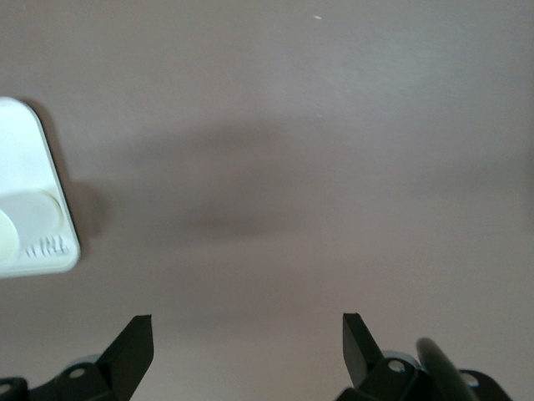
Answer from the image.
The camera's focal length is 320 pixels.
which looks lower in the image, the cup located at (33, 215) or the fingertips The fingertips.
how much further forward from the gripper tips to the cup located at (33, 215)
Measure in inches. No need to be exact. 8 in.
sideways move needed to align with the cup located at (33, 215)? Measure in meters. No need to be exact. Left by 0.26 m.
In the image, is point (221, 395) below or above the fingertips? Below.
